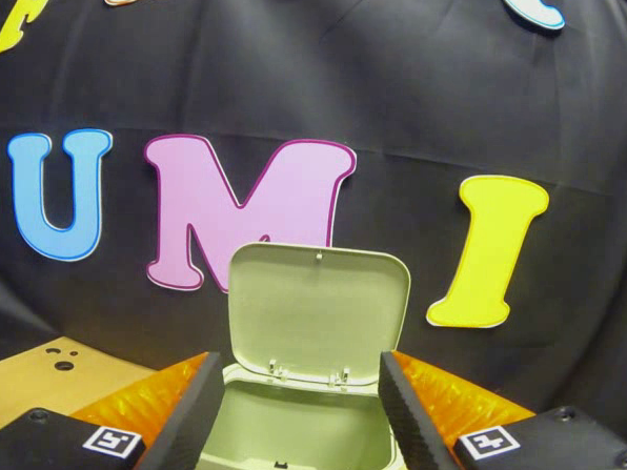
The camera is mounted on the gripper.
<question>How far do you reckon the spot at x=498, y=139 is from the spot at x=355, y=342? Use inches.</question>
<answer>15.2 inches</answer>
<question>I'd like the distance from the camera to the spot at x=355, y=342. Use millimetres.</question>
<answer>360 millimetres</answer>
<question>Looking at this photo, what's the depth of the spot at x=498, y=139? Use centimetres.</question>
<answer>43.9 centimetres</answer>
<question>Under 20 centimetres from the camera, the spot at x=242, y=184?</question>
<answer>no</answer>
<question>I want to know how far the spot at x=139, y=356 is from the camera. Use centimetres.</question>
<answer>68.9 centimetres</answer>
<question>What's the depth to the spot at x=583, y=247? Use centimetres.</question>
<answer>45.9 centimetres</answer>
